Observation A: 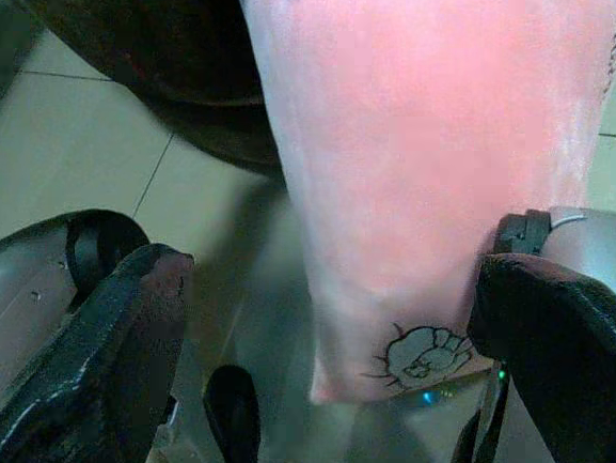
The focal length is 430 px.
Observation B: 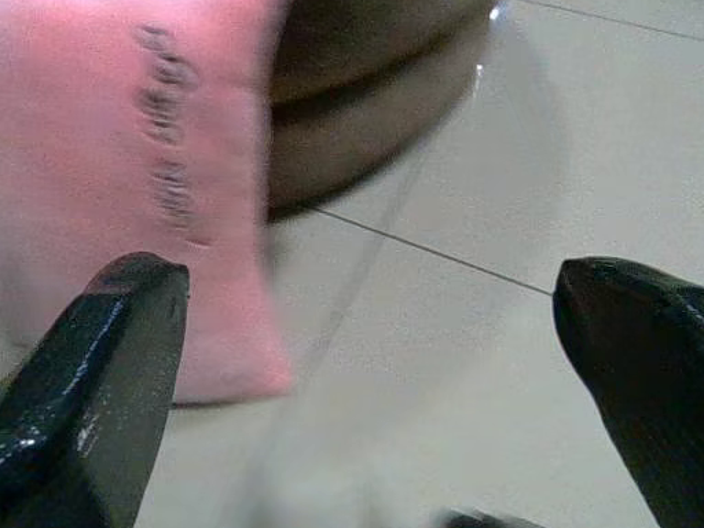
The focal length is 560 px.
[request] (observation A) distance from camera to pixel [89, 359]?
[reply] Pixel [89, 359] has a depth from the camera of 6.0 cm.
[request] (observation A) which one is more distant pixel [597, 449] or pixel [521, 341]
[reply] Comparing pixel [597, 449] with pixel [521, 341], the object at greater depth is pixel [521, 341].
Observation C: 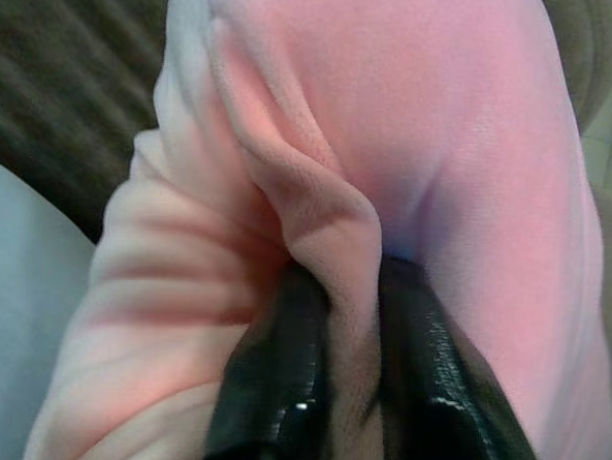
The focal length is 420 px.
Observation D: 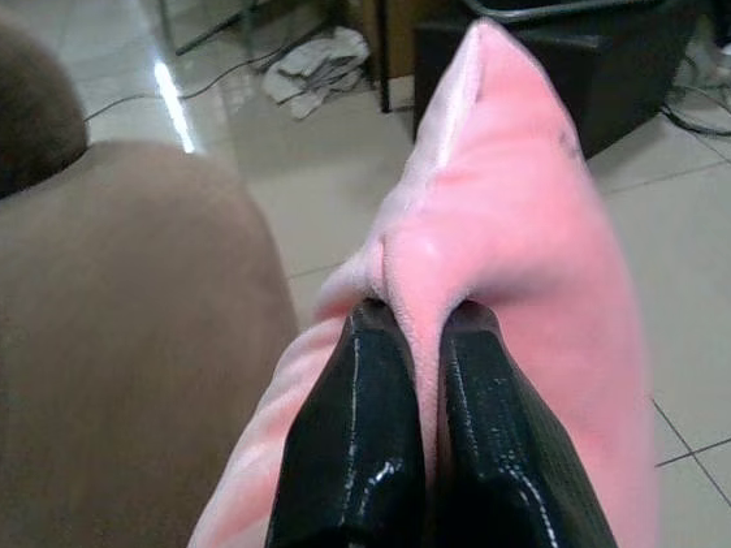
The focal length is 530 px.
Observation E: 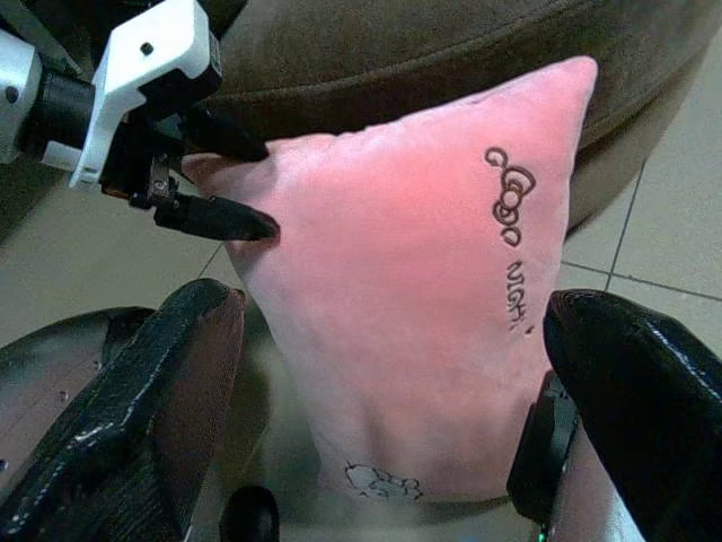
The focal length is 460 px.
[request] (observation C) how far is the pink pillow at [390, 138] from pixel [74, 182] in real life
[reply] The actual distance between pixel [74, 182] and the pink pillow at [390, 138] is close to 25.8 cm.
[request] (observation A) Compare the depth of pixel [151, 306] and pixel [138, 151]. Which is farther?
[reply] Comparing how far pixel [151, 306] and pixel [138, 151] are from the camera, the farther is pixel [138, 151].
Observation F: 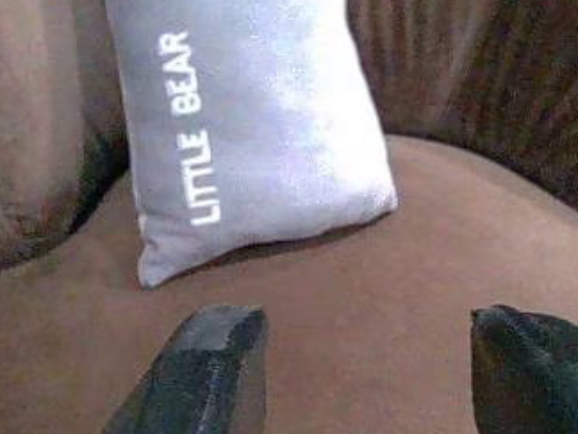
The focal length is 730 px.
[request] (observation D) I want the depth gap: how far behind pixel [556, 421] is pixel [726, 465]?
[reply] Seen from the camera, pixel [726, 465] lies further off than pixel [556, 421] by about 73.4 cm.
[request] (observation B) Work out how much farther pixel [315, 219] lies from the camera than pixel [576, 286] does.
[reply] The extra depth of pixel [315, 219] over pixel [576, 286] is 54.0 cm.
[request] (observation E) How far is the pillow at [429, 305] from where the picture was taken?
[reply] The pillow at [429, 305] has a depth from the camera of 28.9 cm.
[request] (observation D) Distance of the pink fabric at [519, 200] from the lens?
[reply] The image puts the pink fabric at [519, 200] at a depth of 13.1 cm.
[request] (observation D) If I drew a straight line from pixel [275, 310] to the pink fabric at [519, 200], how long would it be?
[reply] distance from pixel [275, 310] to the pink fabric at [519, 200] is roughly 48.8 cm
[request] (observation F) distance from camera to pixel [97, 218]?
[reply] The z-distance from the camera to pixel [97, 218] is 67.2 cm.
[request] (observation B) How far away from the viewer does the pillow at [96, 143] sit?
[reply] Measured from the camera, the pillow at [96, 143] is 29.6 cm away.
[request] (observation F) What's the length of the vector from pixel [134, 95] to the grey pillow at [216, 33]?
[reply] The distance separating pixel [134, 95] and the grey pillow at [216, 33] is roughly 8.3 cm.
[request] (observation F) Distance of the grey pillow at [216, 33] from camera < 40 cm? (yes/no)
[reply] no
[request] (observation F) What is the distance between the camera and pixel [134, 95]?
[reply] Pixel [134, 95] sits 59.2 cm from the camera.
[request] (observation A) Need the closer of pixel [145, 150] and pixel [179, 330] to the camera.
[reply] The nearer to the camera, of pixel [145, 150] and pixel [179, 330], is pixel [179, 330].
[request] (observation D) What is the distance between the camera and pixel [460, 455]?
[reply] From the lens, pixel [460, 455] is about 6.1 cm away.
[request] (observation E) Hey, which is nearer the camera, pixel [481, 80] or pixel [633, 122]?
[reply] Of pixel [481, 80] and pixel [633, 122], the one in front from the camera's view is pixel [481, 80].
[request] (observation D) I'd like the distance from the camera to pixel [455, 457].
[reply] The image puts pixel [455, 457] at a depth of 6.2 cm.
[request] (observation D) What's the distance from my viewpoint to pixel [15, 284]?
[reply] Pixel [15, 284] lies at roughly 57.3 cm from the camera.
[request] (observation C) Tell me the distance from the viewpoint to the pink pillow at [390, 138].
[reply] The pink pillow at [390, 138] sits 8.4 cm from the camera.
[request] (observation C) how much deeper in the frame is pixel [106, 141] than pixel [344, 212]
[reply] Relative to pixel [344, 212], pixel [106, 141] is further back by 21.0 cm.
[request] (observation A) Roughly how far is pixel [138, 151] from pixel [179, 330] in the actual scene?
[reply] Going straight from pixel [138, 151] to pixel [179, 330] covers 69.3 cm.
